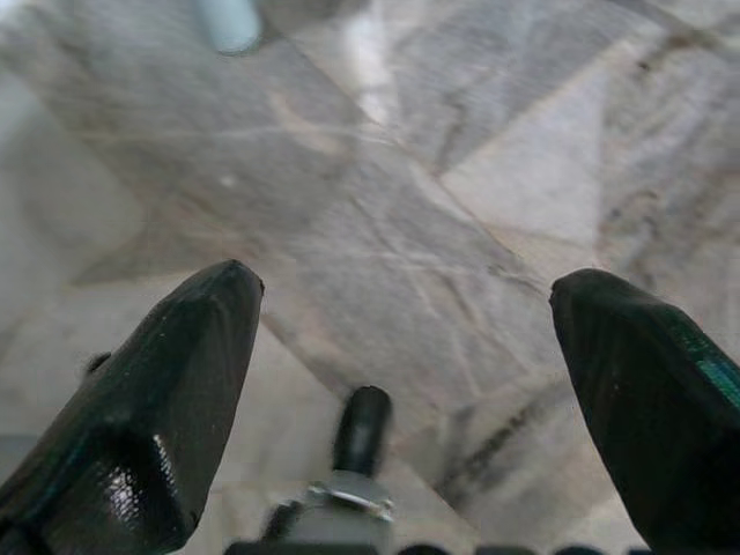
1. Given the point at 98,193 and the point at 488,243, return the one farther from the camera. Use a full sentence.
In this photo, of the point at 98,193 and the point at 488,243, the more distant one is the point at 98,193.
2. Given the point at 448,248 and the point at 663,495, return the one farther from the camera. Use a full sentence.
In this photo, of the point at 448,248 and the point at 663,495, the more distant one is the point at 448,248.
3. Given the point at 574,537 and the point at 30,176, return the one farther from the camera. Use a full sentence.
In this photo, of the point at 574,537 and the point at 30,176, the more distant one is the point at 30,176.
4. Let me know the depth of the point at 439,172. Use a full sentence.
Along the camera's viewing axis, the point at 439,172 is 66.5 centimeters out.
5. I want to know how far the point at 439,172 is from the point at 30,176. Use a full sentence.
The vector from the point at 439,172 to the point at 30,176 has a length of 71.5 centimeters.
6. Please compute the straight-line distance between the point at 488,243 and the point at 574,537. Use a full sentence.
A straight line from the point at 488,243 to the point at 574,537 would be 41.0 centimeters long.
